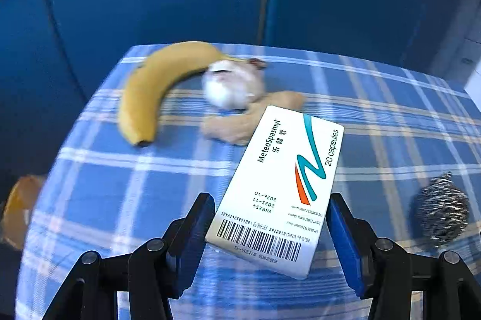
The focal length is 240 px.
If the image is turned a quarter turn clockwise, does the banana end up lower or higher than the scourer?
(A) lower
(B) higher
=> (B)
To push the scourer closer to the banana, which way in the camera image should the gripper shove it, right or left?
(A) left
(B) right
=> (A)
